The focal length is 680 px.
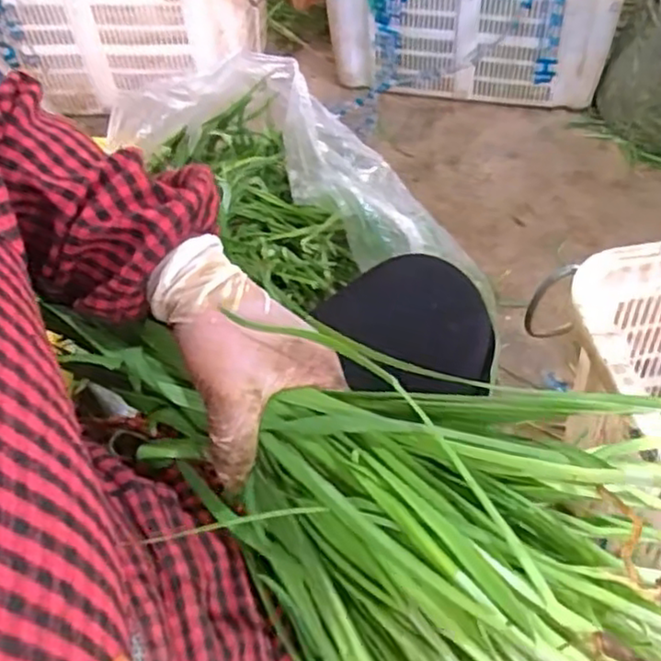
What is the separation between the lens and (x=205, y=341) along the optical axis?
35.7 cm

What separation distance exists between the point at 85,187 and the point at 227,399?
13.5 cm

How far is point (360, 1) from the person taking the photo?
135.5 centimetres

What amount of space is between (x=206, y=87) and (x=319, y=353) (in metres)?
0.485

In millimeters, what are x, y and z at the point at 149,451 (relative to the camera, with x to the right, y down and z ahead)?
(-97, 64, 400)

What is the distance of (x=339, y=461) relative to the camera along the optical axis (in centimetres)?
33.0

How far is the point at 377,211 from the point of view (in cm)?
80.3

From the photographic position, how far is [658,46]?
3.979 ft

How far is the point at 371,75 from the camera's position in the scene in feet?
4.858

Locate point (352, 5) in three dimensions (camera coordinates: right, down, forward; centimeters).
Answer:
(5.3, -68.5, 136.2)

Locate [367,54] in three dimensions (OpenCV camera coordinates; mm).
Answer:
(89, -616, 1450)

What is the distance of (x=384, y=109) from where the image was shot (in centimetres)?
152.8

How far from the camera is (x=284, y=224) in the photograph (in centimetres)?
88.6

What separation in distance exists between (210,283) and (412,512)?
15.6 centimetres

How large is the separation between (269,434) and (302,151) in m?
0.549

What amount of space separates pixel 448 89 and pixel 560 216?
45.0cm

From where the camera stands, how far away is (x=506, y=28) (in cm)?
132.7
